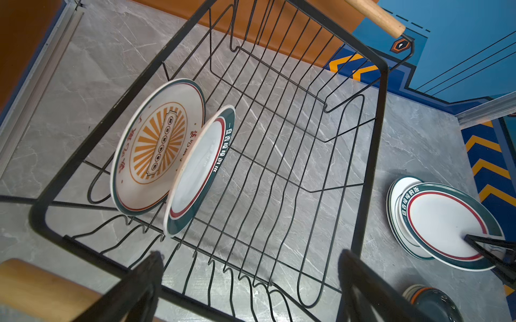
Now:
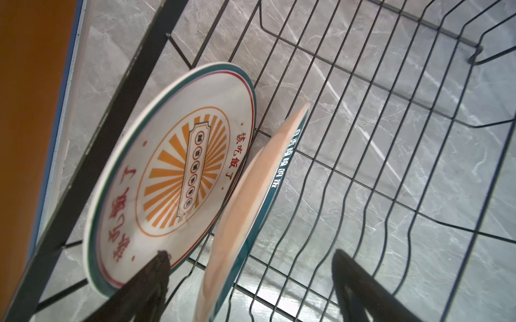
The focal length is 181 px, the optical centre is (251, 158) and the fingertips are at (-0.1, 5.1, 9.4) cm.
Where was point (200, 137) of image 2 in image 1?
[171, 120]
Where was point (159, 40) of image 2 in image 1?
[159, 63]
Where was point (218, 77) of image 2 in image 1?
[186, 87]
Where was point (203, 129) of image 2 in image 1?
[173, 116]
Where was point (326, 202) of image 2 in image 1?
[249, 183]
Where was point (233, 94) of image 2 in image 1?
[192, 101]
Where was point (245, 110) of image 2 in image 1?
[198, 114]
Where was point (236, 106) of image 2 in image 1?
[193, 110]
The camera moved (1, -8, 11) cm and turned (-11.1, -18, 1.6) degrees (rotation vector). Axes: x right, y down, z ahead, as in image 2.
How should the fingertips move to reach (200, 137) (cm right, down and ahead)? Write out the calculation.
Same point in image 1: (171, 120)
Lens distortion: small
Corrected for the turn = (171, 120) rotated by (11.1, 18, -1.6) degrees = (229, 88)
Parallax in y = 88 - 137 = -49 px
Pixels from centre = 88 - 158 = -70 px
Depth = (focal length × move down - pixels from centre × move ahead) / parallax = (181 × (-8) - (-70) × 11) / (-49) = (-1448 - (-770)) / (-49) = -678 / (-49) = 13.8 cm
Right of the camera = (x - centre x) × depth / focal length = (200 - 251) × 13.8 / 181 = -3.9 cm
Down from the camera = (y - centre y) × depth / focal length = (137 - 158) × 13.8 / 181 = -1.6 cm
Offset = (right, down, depth) - fingertips = (-3.9, -1.6, 13.8) - (-0.1, 5.1, 9.4) = (-3.8, -6.7, 4.4) cm
Between the fingers? no
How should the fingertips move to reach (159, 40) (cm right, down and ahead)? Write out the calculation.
Same point in image 1: (159, 63)
Lens distortion: small
Corrected for the turn = (159, 63) rotated by (11.1, 18, -1.6) degrees = (213, 29)
Parallax in x = 213 - 159 = 54 px
Pixels from centre = 213 - 251 = -38 px
Depth = (focal length × move right - pixels from centre × move ahead) / parallax = (181 × 1 - (-38) × 11) / 54 = (181 - (-418)) / 54 = 599 / 54 = 11.1 cm
Right of the camera ≈ -5.6 cm
Down from the camera ≈ -6.8 cm
Offset = (right, down, depth) - fingertips = (-5.6, -6.8, 11.1) - (-0.1, 5.1, 9.4) = (-5.5, -11.9, 1.7) cm
Between the fingers? no
